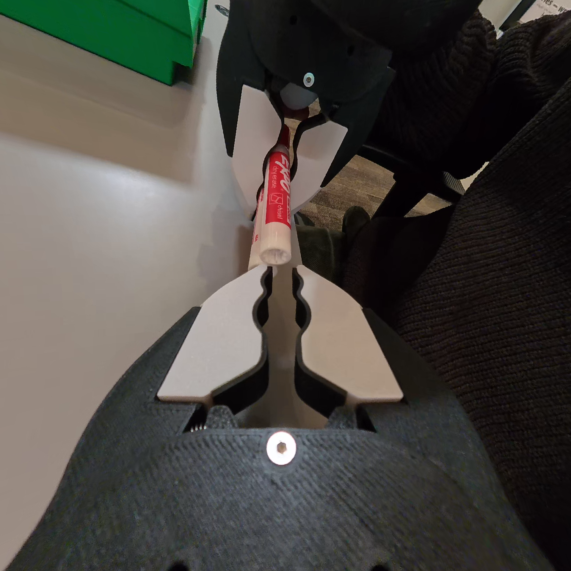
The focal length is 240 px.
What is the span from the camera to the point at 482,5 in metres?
2.548

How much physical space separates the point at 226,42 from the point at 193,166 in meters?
0.115

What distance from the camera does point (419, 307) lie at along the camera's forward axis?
198 millimetres

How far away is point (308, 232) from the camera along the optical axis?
333 millimetres

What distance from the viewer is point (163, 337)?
0.267ft

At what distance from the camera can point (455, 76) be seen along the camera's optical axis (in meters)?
0.220

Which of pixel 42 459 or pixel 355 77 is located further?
pixel 355 77

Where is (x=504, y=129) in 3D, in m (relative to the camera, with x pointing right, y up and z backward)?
(0.229, 0.163, -0.251)

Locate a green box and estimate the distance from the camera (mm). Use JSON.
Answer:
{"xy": [117, 34], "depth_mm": 216}

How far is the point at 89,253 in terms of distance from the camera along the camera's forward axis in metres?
0.150

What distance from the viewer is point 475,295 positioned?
7.46 inches

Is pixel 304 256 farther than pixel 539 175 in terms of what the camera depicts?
Yes

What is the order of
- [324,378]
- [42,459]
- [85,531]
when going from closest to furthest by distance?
[85,531] < [324,378] < [42,459]

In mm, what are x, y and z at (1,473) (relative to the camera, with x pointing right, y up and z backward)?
(-117, -77, -98)

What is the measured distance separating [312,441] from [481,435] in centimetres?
19.7

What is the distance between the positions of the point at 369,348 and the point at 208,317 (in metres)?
0.058

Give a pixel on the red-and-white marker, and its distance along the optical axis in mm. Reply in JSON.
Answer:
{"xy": [276, 210], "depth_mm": 140}

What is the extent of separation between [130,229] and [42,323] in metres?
0.075

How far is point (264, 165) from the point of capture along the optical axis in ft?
0.551

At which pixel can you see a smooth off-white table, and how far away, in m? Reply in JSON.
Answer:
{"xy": [92, 247], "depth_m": 0.153}
